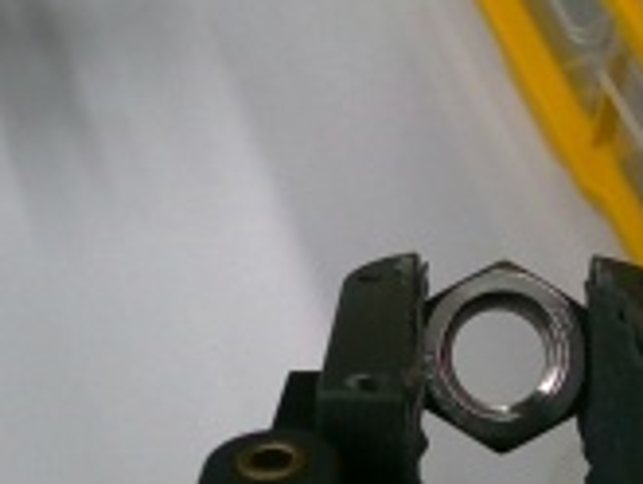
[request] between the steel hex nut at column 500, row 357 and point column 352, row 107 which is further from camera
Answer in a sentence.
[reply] Given the steel hex nut at column 500, row 357 and point column 352, row 107, the farther one from the lens is point column 352, row 107.
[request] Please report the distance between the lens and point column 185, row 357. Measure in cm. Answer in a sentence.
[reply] Seen from the camera, point column 185, row 357 lies at a depth of 36.9 centimetres.
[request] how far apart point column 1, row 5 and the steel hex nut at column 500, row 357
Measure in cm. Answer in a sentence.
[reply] The Euclidean distance from point column 1, row 5 to the steel hex nut at column 500, row 357 measures 31.8 centimetres.
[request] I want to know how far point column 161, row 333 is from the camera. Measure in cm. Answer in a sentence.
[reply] In camera coordinates, point column 161, row 333 has a depth of 37.5 centimetres.
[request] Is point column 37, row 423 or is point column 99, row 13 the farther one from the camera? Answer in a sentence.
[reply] Comparing point column 37, row 423 with point column 99, row 13, the object at greater depth is point column 99, row 13.
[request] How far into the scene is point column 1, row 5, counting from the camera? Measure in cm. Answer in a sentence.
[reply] Along the camera's viewing axis, point column 1, row 5 is 46.6 centimetres out.
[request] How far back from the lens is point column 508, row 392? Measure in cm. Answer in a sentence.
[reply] As far as I can tell, point column 508, row 392 is 33.6 centimetres from the camera.
